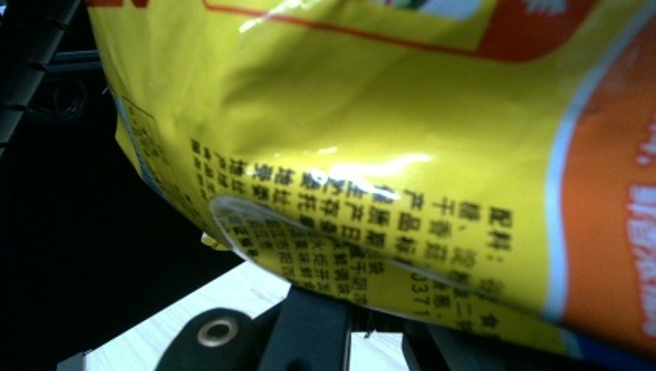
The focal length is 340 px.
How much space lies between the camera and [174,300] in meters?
0.39

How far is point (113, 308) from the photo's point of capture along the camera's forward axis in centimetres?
36.4

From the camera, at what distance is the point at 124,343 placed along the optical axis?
1.028 ft

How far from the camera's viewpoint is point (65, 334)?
13.12 inches

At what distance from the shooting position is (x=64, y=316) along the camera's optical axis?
1.119 ft

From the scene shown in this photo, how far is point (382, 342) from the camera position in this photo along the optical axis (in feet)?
0.86

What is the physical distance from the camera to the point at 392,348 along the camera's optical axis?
10.05 inches

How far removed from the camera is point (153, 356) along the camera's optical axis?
292 millimetres

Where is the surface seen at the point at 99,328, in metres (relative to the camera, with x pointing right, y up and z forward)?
(-0.238, -0.150, 0.348)

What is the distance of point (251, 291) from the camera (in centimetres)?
36.1
